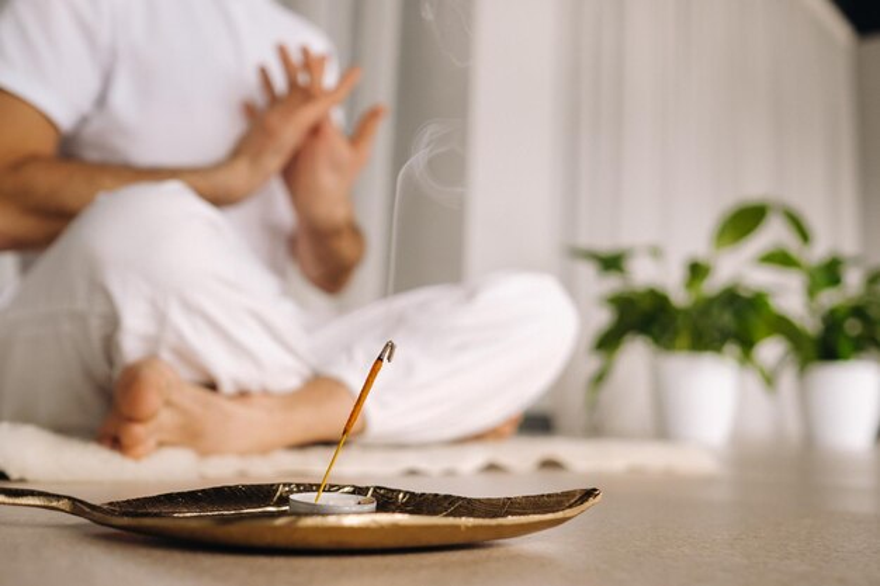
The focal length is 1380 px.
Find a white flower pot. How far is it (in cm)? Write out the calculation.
Pixel: (697, 396)
Edges: (686, 353), (712, 446)
Span in pixels = √((712 - 686)² + (446 - 353)²) = 97 px
Physical span ≈ 12.2 cm
Depth = focal length × physical span / span in pixels = 1380 × 12.2 / 97 = 173.6 cm
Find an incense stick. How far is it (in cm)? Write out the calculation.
Pixel: (357, 409)
Edges: (315, 502), (390, 340)
Span in pixels = √((390 - 315)² + (502 - 340)²) = 179 px
Physical span ≈ 8.2 cm
Depth = focal length × physical span / span in pixels = 1380 × 8.2 / 179 = 63.2 cm
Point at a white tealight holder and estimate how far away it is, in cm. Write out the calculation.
Pixel: (331, 503)
Edges: (290, 503), (374, 503)
Span in pixels = 374 - 290 = 84 px
Physical span ≈ 3.8 cm
Depth = focal length × physical span / span in pixels = 1380 × 3.8 / 84 = 62.4 cm
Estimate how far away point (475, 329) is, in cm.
112.3
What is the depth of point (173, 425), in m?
0.909
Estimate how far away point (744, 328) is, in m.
1.767
